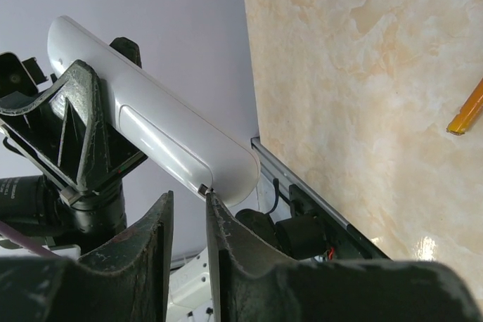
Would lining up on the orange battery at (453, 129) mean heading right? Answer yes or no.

Yes

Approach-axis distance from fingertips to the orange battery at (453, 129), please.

Approx. 2.6 in

